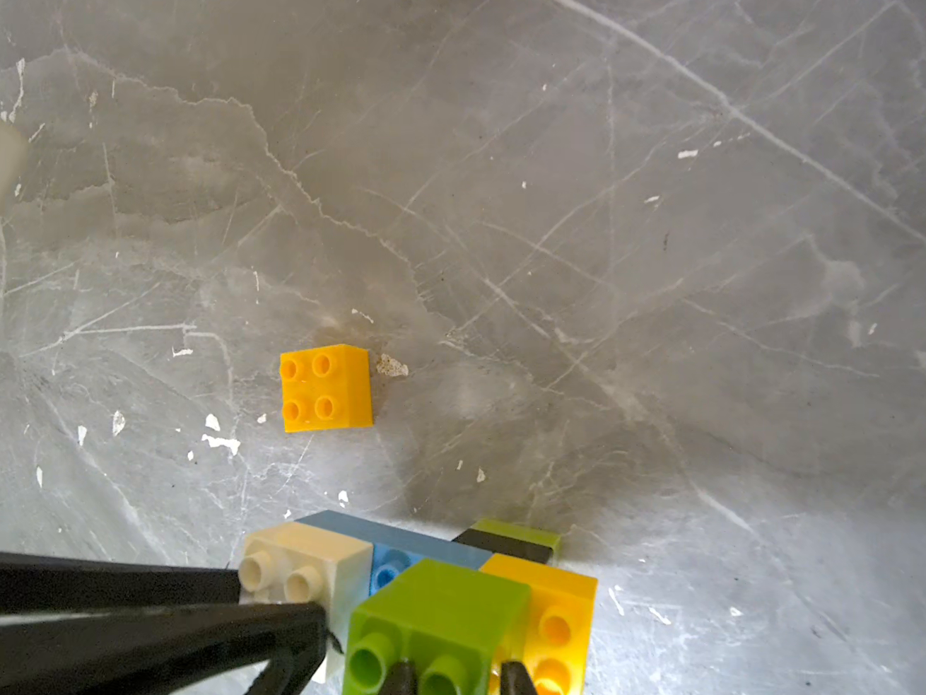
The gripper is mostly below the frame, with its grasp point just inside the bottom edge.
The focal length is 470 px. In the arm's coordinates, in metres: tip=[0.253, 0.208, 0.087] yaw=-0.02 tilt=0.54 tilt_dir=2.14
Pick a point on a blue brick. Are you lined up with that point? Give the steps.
Blue brick: pixel (399, 545)
Where the gripper would land: (455, 685)
Error right in the image ~ -0.027 m
Error up in the image ~ 0.015 m
Image right, in the arm's axes = (cos(yaw), sin(yaw)) = (cos(-0.02), sin(-0.02)) = (1.000, -0.020)
Image up, in the arm's axes = (-sin(yaw), cos(yaw)) = (0.020, 1.000)
Move = error right * image right + error up * image up = -0.027 * (1.000, -0.020) + 0.015 * (0.020, 1.000) = (-0.027, 0.016) m
New position = tip + move = (0.253, 0.208) + (-0.027, 0.016) = (0.226, 0.224) m
Distance to move = sqrt((-0.027)**2 + 0.016**2) = 0.031 m
Lined up (within 0.02 m)? 0.031 >= 0.02, so no
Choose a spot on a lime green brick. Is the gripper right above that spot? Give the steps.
Lime green brick: pixel (498, 527)
Where the gripper would land: (455, 685)
Error right in the image ~ -0.009 m, after correcting for the viewing angle (in raw pixels, the point is right of the landing spot)
Error up in the image ~ 0.011 m
Image right, in the arm's axes = (cos(yaw), sin(yaw)) = (cos(-0.02), sin(-0.02)) = (1.000, -0.020)
Image up, in the arm's axes = (-sin(yaw), cos(yaw)) = (0.020, 1.000)
Move = error right * image right + error up * image up = -0.009 * (1.000, -0.020) + 0.011 * (0.020, 1.000) = (-0.009, 0.011) m
New position = tip + move = (0.253, 0.208) + (-0.009, 0.011) = (0.244, 0.219) m
Distance to move = sqrt((-0.009)**2 + 0.011**2) = 0.014 m
Lined up (within 0.02 m)? 0.014 < 0.02, so yes
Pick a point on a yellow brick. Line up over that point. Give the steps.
Yellow brick: pixel (329, 401)
Where the gripper would land: (455, 685)
Error right in the image ~ -0.072 m
Error up in the image ~ 0.054 m
Image right, in the arm's axes = (cos(yaw), sin(yaw)) = (cos(-0.02), sin(-0.02)) = (1.000, -0.020)
Image up, in the arm's axes = (-sin(yaw), cos(yaw)) = (0.020, 1.000)
Move = error right * image right + error up * image up = -0.072 * (1.000, -0.020) + 0.054 * (0.020, 1.000) = (-0.071, 0.055) m
New position = tip + move = (0.253, 0.208) + (-0.071, 0.055) = (0.182, 0.263) m
Distance to move = sqrt((-0.071)**2 + 0.055**2) = 0.090 m
Lined up before the move (within 0.02 m)? 0.090 >= 0.02, so no
